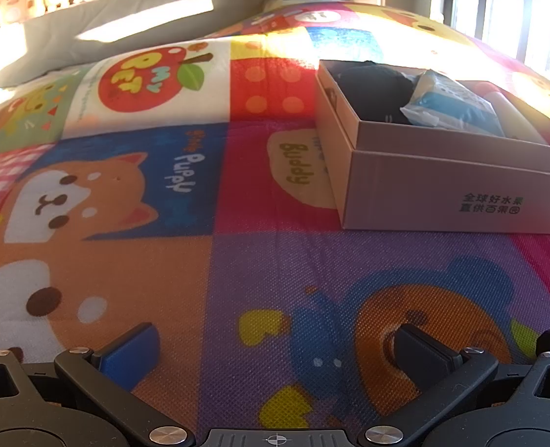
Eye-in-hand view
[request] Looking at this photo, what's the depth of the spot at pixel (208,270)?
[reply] about 0.193 meters
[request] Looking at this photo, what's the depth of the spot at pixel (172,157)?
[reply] about 0.307 meters
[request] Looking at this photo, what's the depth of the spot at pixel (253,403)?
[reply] about 0.130 meters
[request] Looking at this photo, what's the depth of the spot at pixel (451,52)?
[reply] about 0.462 meters
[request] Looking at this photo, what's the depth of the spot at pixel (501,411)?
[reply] about 0.057 meters
